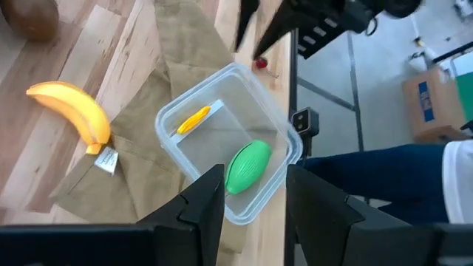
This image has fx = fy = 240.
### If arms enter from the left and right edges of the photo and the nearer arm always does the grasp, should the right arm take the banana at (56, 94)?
no

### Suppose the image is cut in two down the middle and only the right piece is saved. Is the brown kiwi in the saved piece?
no

